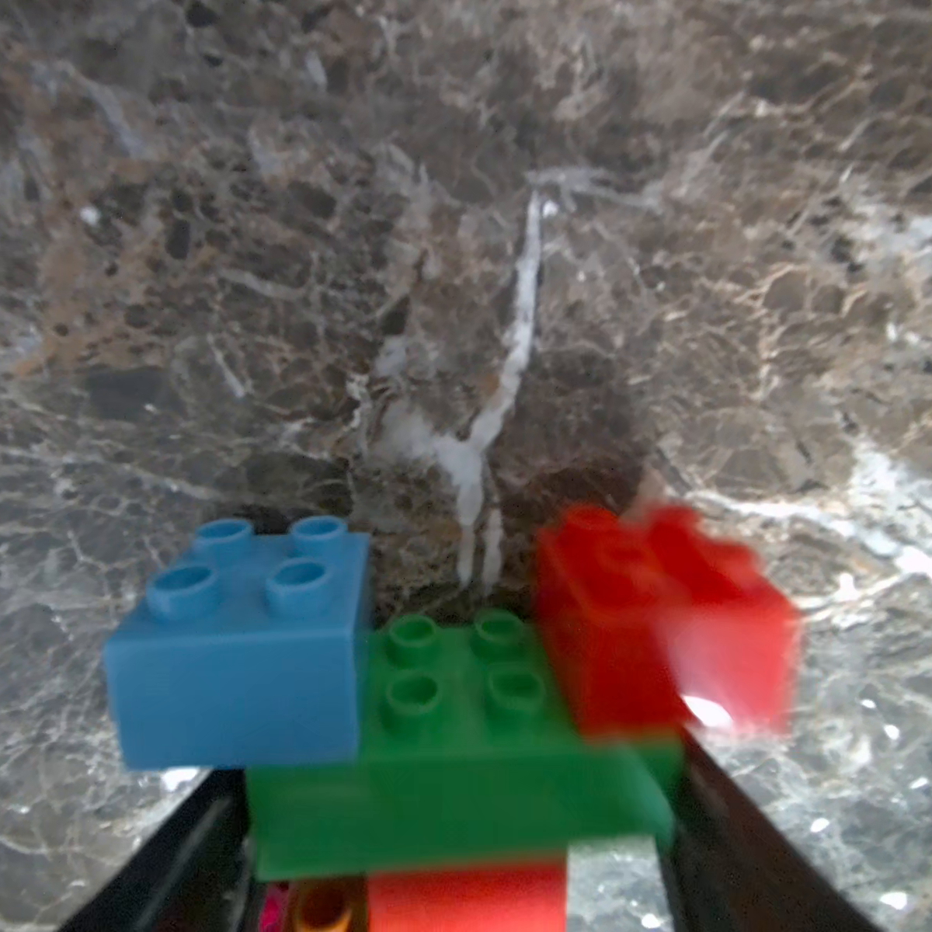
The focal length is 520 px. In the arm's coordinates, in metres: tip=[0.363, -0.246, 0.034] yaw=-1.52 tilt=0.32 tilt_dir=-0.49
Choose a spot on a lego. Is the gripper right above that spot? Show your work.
Lego: pixel (448, 726)
Spot straight below the gripper: (456, 747)
Gap right in the picture: about -0.004 m
Gap up in the picture: about 0.015 m
Picture right, in the arm's axes = (cos(yaw), sin(yaw)) = (cos(-1.52), sin(-1.52)) = (0.051, -0.999)
Picture up, in the arm's axes = (-sin(yaw), cos(yaw)) = (0.999, 0.051)
Move = gap right * picture right + gap up * picture up = -0.004 * (0.051, -0.999) + 0.015 * (0.999, 0.051) = (0.015, 0.005) m
Goal = tip + move = (0.363, -0.246) + (0.015, 0.005) = (0.378, -0.241) m
Distance to move = sqrt(0.015^2 + 0.005^2) = 0.016 m
Lined up (within 0.02 m)? 0.016 < 0.02, so yes
